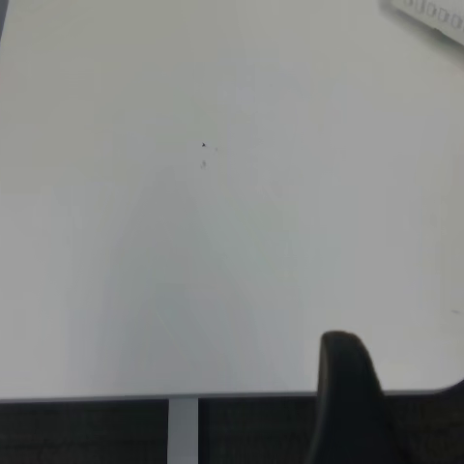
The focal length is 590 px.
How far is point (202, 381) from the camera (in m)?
0.473
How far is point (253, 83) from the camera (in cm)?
59.9
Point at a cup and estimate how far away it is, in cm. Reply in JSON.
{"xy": [449, 23], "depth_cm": 57.5}
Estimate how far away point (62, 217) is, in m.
0.548
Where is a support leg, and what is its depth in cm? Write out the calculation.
Pixel: (181, 429)
Endpoints: (168, 431), (197, 431)
Apparent size = 197 - 168 = 29 px
True size ≈ 6.1 cm
Depth = focal length × true size / apparent size = 590 × 6.1 / 29 = 124.1 cm
